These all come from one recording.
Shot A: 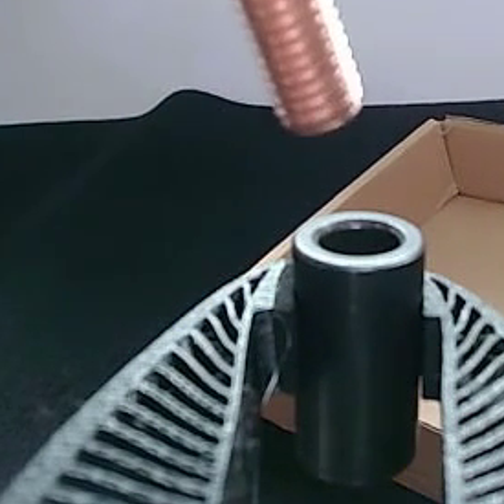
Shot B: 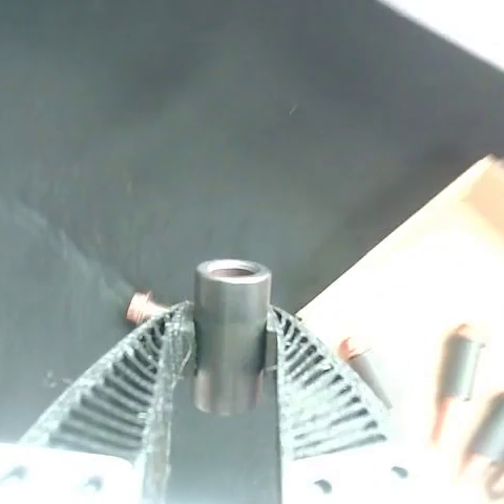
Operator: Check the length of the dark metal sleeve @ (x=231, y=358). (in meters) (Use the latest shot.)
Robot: 0.041 m
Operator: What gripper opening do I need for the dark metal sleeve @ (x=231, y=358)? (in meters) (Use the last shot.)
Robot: 0.018 m
